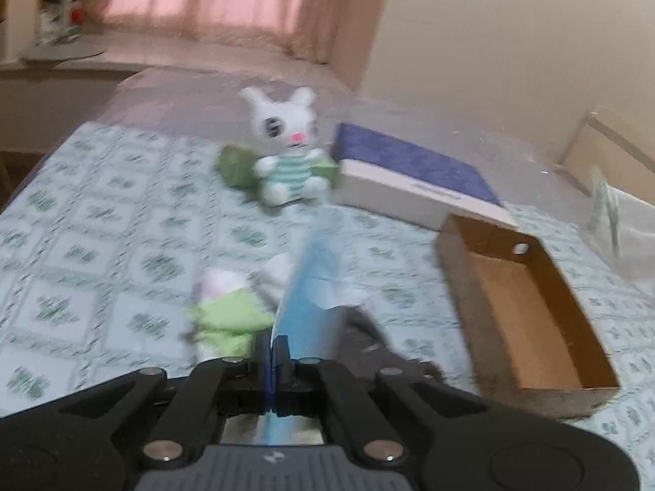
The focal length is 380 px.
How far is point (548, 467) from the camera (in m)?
0.045
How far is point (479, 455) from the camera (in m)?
0.053
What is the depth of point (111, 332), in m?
0.334
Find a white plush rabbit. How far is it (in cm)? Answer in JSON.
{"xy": [285, 123], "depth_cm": 52.9}
